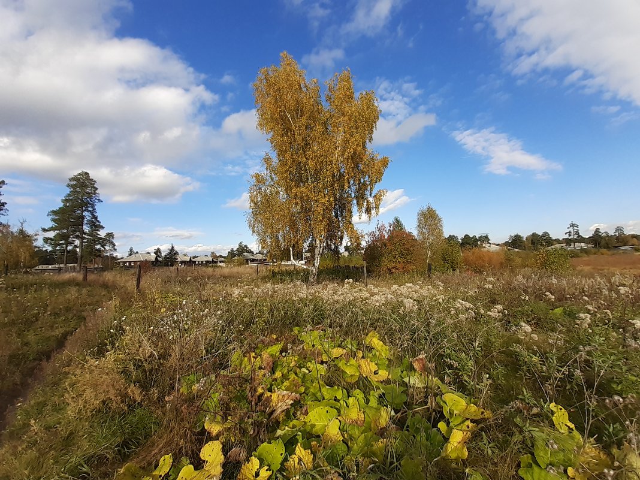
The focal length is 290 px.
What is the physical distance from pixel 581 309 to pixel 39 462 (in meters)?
6.64

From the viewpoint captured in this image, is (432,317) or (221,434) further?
(432,317)

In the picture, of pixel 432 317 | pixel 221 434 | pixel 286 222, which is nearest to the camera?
pixel 221 434

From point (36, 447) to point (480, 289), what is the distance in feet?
24.0

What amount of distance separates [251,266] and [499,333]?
32859mm

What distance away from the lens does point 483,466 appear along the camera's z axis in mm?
1666

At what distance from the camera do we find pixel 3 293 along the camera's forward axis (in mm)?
9688

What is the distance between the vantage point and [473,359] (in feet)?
8.57

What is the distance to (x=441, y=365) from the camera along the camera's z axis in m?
2.80

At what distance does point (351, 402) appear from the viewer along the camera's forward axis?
2.16 meters

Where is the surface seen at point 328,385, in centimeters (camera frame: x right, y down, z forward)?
(8, 130, 264)

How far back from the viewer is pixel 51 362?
223 inches

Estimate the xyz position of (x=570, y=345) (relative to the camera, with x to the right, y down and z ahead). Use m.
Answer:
(2.49, 1.05, 2.92)

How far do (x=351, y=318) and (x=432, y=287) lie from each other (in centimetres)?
424

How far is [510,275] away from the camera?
348 inches

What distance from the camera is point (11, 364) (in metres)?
5.64

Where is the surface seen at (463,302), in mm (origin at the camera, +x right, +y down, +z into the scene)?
(2093, 918, 4293)

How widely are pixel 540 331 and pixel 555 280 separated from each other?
358 centimetres

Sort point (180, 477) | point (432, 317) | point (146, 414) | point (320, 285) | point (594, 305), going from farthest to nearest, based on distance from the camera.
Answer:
point (320, 285), point (594, 305), point (432, 317), point (146, 414), point (180, 477)

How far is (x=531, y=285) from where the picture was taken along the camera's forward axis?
6066mm

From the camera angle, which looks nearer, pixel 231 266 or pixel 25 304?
pixel 25 304

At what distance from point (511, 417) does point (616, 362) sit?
3.75 ft

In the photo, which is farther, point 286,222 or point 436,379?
point 286,222
